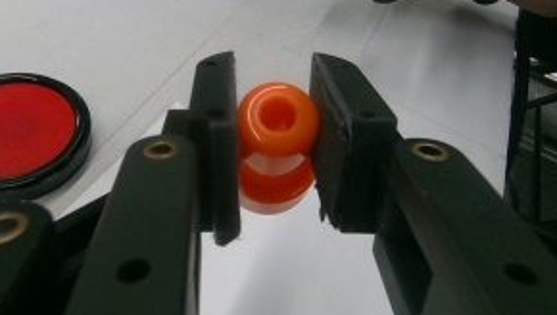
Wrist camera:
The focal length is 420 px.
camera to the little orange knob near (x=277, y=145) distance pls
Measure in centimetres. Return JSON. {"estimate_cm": 10}
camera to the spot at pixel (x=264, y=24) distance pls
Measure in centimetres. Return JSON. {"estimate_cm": 29}
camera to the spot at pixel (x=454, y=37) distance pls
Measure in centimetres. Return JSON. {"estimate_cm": 34}
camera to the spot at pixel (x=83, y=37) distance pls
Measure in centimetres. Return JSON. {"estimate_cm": 24}
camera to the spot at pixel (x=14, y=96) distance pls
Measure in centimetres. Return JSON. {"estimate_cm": 19}
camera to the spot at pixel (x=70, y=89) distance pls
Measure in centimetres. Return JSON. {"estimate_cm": 20}
